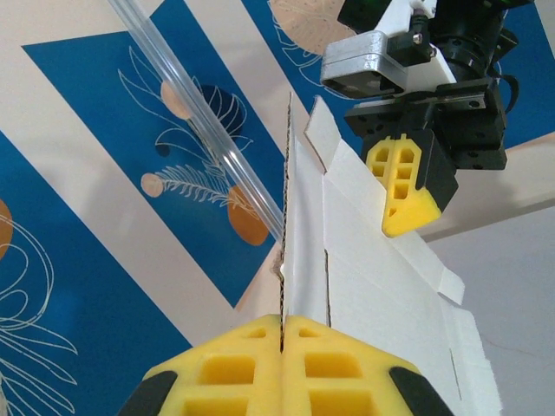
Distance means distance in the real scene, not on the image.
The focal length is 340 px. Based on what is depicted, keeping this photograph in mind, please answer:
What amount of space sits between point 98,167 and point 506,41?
1.977 feet

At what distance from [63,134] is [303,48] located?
473mm

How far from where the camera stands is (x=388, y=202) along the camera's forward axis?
0.22 m

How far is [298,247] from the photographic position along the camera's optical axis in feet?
0.44

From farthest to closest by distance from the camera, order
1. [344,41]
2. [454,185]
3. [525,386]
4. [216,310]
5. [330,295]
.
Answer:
[216,310] → [525,386] → [454,185] → [344,41] → [330,295]

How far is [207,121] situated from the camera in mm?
837

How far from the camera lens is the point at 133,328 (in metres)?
0.55

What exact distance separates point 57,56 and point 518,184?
89.7 centimetres

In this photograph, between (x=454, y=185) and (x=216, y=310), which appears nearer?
(x=454, y=185)

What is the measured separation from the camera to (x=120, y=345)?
1.738 ft

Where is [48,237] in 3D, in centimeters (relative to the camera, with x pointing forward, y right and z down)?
(50.3, -34.1, 4.5)

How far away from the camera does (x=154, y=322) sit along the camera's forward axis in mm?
586

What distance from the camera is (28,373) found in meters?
0.43

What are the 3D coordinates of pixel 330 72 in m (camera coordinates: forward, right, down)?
(0.207, 0.032, -0.082)

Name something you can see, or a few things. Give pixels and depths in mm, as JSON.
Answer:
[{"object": "paper box", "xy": [373, 260], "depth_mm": 194}]

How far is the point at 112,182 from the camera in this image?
61.1 cm

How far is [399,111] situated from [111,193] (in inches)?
20.86
